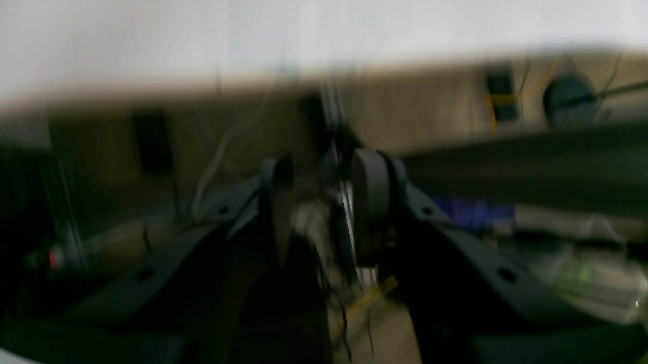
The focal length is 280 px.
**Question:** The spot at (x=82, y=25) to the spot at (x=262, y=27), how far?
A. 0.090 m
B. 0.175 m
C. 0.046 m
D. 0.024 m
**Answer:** A

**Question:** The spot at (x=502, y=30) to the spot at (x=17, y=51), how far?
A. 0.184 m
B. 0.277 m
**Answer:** B

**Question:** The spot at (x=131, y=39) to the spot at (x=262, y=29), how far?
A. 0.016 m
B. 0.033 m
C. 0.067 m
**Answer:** C

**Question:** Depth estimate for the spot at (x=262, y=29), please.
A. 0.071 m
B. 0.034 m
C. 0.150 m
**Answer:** C

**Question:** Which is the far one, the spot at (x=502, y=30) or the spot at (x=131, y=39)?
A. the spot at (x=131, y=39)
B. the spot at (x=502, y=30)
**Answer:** B

